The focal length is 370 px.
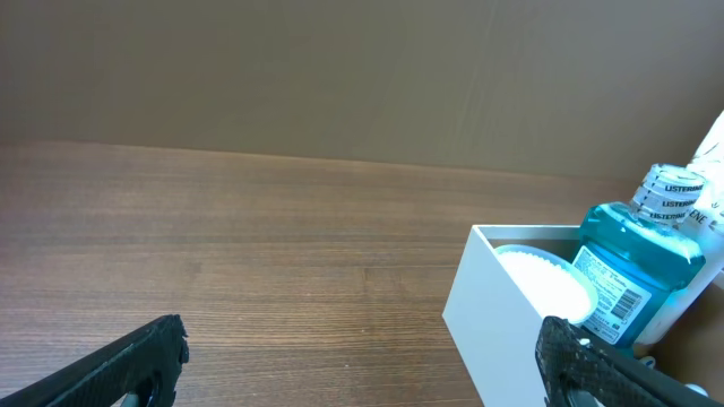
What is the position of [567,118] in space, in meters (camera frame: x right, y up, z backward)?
(0.359, 0.152, -0.639)

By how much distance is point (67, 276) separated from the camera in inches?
12.69

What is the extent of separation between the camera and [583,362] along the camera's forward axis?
7.6cm

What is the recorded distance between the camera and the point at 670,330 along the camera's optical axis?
31.3 centimetres

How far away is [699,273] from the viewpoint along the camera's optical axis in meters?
0.263

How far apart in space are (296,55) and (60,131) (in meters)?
0.372

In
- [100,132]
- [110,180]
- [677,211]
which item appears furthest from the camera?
[100,132]

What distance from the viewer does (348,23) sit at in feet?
1.694

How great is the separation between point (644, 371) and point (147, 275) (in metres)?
0.370

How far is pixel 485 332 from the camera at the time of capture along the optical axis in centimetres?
26.7

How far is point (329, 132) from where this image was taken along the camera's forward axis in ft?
1.960

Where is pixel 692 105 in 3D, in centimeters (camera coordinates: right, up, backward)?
(59.8, 18.0, -65.8)

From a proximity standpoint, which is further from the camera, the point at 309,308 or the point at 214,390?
the point at 309,308

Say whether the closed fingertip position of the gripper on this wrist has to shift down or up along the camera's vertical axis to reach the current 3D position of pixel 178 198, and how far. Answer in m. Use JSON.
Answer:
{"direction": "up", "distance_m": 0.042}

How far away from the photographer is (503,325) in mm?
245

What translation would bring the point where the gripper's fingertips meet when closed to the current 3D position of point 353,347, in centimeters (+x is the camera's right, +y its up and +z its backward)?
(-0.6, -8.2, -20.3)

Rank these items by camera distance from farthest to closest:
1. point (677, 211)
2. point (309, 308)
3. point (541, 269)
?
point (309, 308), point (541, 269), point (677, 211)

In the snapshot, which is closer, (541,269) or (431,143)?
(541,269)

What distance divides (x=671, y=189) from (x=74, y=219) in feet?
1.759

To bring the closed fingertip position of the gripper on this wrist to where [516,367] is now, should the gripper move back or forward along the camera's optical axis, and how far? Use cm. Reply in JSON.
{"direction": "forward", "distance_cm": 13.5}

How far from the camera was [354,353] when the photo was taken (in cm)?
29.4

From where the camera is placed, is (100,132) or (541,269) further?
(100,132)

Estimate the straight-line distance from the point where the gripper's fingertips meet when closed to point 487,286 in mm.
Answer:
197

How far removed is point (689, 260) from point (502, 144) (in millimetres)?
439

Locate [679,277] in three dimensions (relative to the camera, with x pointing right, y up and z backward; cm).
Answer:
(21.2, -4.9, -24.3)

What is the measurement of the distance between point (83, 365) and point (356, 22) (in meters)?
0.537

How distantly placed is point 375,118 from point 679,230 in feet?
1.392
